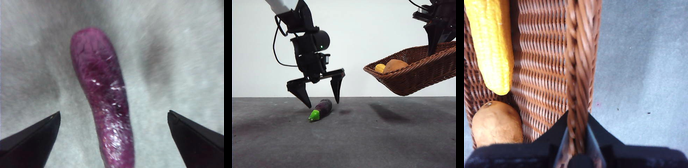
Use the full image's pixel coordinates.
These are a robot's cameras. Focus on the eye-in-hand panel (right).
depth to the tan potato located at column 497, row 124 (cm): 20.2
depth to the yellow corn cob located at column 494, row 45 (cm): 18.4
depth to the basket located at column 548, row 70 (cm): 18.7
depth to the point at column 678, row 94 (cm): 27.8
